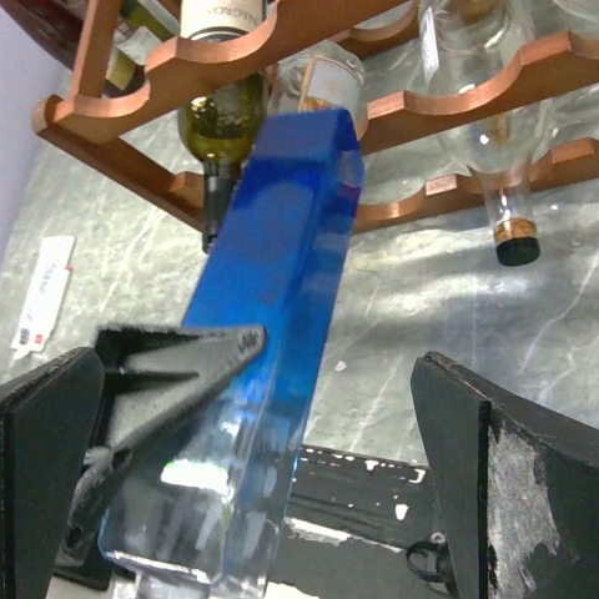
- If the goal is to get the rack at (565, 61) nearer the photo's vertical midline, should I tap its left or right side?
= right
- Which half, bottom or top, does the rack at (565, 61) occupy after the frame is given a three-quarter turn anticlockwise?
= bottom
